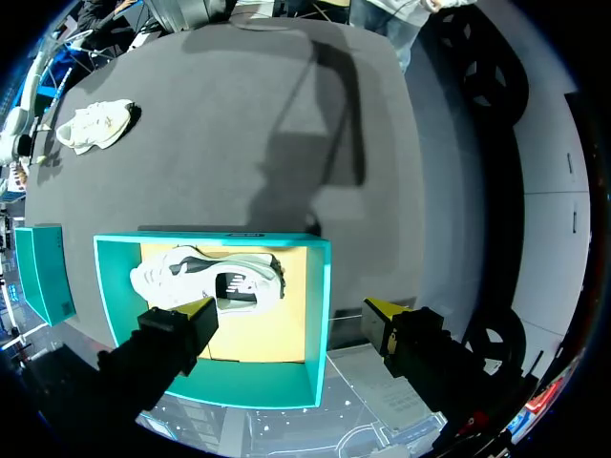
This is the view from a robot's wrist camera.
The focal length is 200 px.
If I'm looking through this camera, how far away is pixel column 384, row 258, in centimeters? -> 39.8 centimeters or so.
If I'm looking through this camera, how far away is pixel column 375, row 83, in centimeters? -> 37.8 centimeters or so.
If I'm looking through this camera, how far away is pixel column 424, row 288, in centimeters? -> 42.0 centimeters or so.
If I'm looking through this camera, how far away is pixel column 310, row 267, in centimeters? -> 34.0 centimeters or so.
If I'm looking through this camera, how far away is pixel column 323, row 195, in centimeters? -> 37.6 centimeters or so.
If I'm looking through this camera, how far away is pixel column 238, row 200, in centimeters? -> 35.9 centimeters or so.
